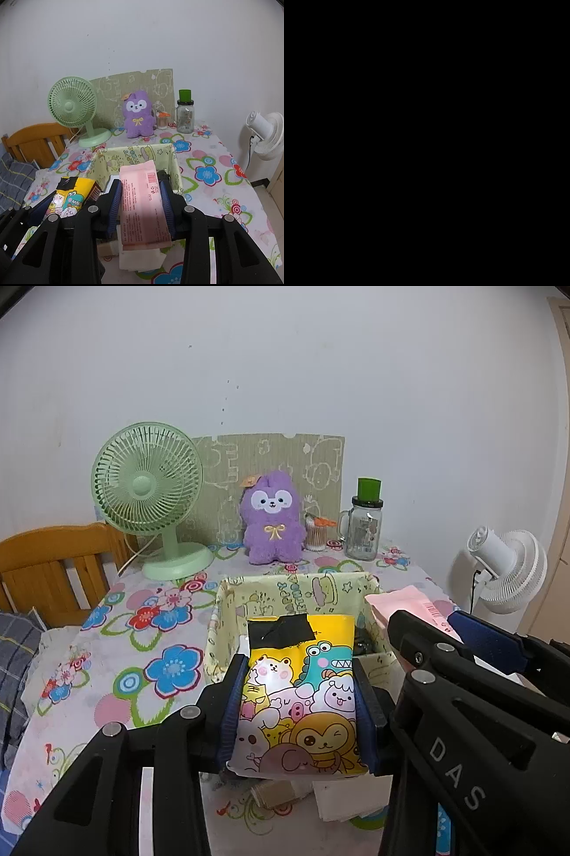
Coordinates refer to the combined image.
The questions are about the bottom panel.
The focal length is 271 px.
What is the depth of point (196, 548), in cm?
61.3
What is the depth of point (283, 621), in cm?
12.2
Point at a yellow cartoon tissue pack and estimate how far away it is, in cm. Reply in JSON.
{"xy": [300, 694], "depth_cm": 9.7}
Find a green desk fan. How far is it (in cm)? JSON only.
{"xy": [147, 496], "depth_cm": 39.3}
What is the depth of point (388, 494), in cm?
68.3
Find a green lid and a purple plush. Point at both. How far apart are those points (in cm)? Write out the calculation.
Green lid: at (369, 489), depth ≈ 53.7 cm
Purple plush: at (274, 523), depth ≈ 56.1 cm
Offset across the image ≈ 21.6 cm
Depth offset = 56.1 − 53.7 = 2.4 cm
Total distance = √(offset across the image² + depth offset²) = √(21.6² + 2.4²) = 21.7 cm
